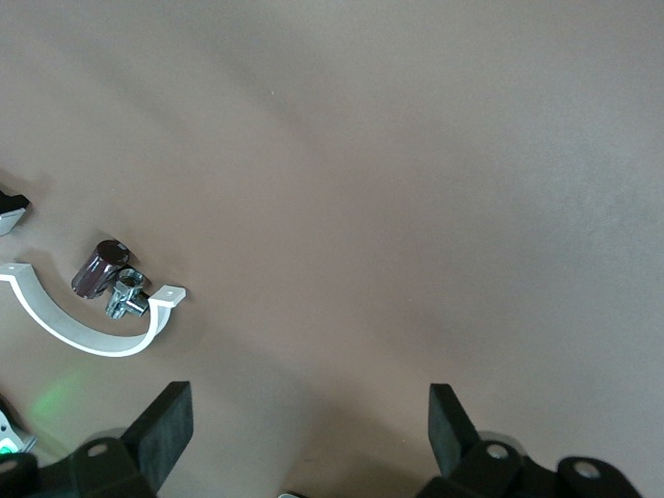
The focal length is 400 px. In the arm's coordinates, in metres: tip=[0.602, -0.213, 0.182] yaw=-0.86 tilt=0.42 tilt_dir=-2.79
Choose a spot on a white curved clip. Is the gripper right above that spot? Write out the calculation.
White curved clip: at (37, 303)
Spot straight below the gripper: (357, 223)
Gap right in the image ≈ -0.335 m
Gap up in the image ≈ -0.102 m
Image right, in the arm's axes = (cos(yaw), sin(yaw)) = (cos(-0.86), sin(-0.86)) = (0.652, -0.758)
Image up, in the arm's axes = (-sin(yaw), cos(yaw)) = (0.758, 0.652)
Move = gap right × image right + gap up × image up = -0.335 × (0.652, -0.758) + (-0.102) × (0.758, 0.652) = (-0.296, 0.187) m
New position = tip + move = (0.602, -0.213) + (-0.296, 0.187) = (0.306, -0.026) m
Length of the move = √((-0.296)² + 0.187²) = 0.350 m
Lined up (within 0.02 m)? 0.350 ≥ 0.02, so no
